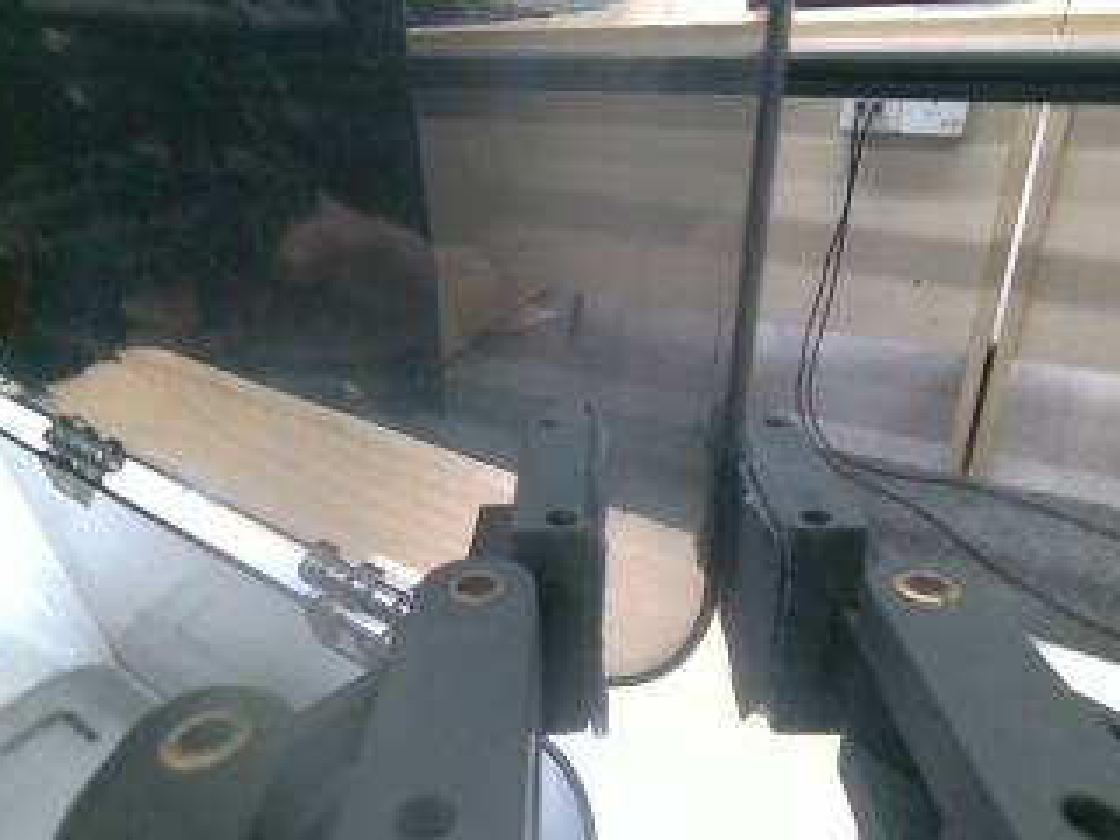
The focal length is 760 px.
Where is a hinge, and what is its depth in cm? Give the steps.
Pixel: (78, 460)
Edges: (61, 487), (95, 430)
Span in pixels = sqrt((95 - 61)**2 + (487 - 430)**2) = 66 px
Real span ~ 1.6 cm
Distance = focal length * real span / span in pixels = 760 * 1.6 / 66 = 18.4 cm
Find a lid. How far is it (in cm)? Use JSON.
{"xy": [383, 236], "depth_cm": 13.2}
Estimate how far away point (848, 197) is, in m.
1.168
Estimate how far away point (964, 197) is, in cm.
109.4
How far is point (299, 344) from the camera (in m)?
0.166
